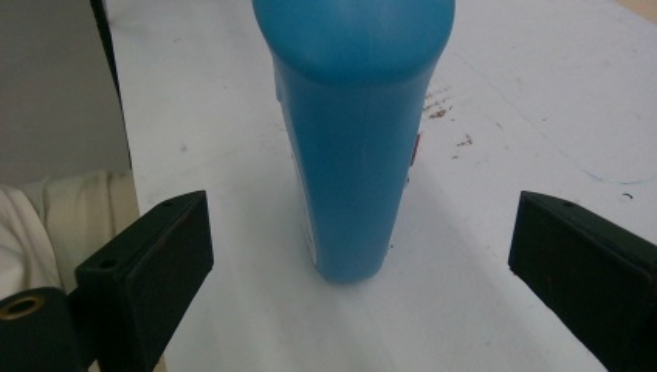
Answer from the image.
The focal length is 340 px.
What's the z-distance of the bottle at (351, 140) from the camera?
9.6 centimeters.

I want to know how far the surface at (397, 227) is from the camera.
22.7 centimeters.

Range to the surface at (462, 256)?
21.4 centimeters.

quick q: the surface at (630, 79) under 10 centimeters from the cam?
No.

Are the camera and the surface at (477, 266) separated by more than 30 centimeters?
No.

